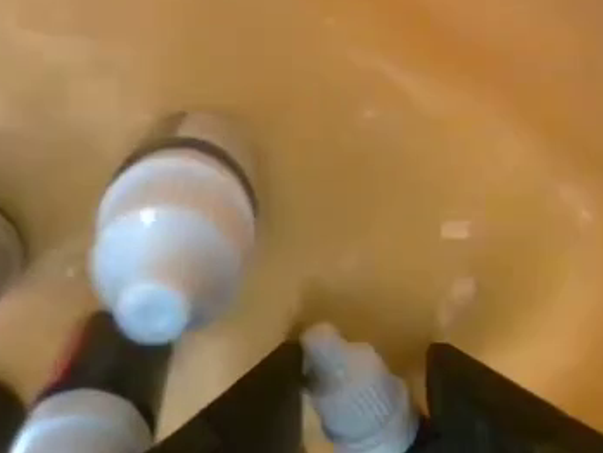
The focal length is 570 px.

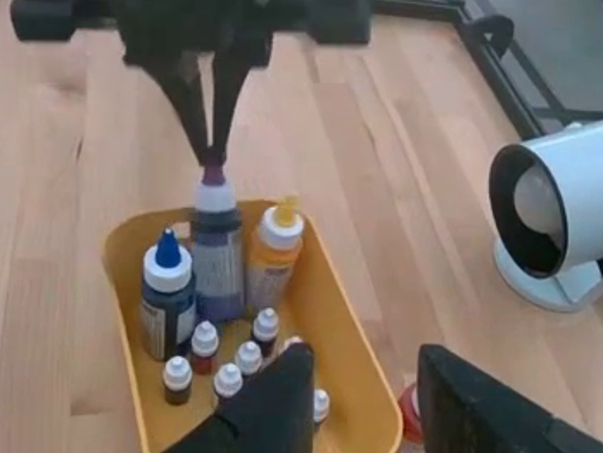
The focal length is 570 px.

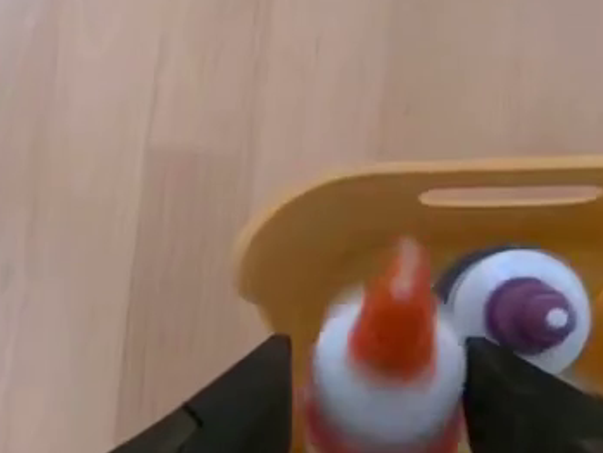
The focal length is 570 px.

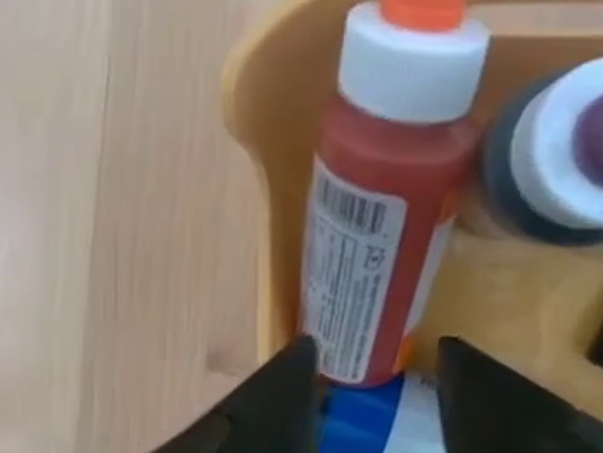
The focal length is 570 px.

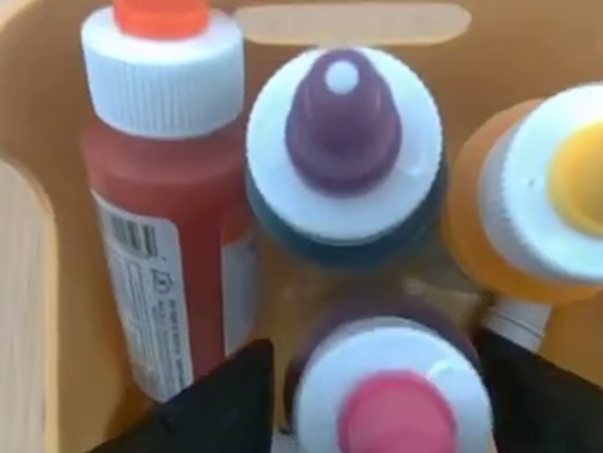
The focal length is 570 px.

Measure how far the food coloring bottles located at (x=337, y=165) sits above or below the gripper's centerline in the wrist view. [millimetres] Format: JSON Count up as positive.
{"up_mm": 44}

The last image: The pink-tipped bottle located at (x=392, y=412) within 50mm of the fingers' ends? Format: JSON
{"estimate": true}

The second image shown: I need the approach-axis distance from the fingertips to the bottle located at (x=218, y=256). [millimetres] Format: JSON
{"estimate_mm": 246}

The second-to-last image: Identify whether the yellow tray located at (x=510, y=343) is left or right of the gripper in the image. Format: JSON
{"estimate": "right"}

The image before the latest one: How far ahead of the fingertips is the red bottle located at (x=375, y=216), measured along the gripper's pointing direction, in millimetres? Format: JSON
{"estimate_mm": 22}

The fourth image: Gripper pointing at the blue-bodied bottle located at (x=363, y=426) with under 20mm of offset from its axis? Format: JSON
{"estimate": false}

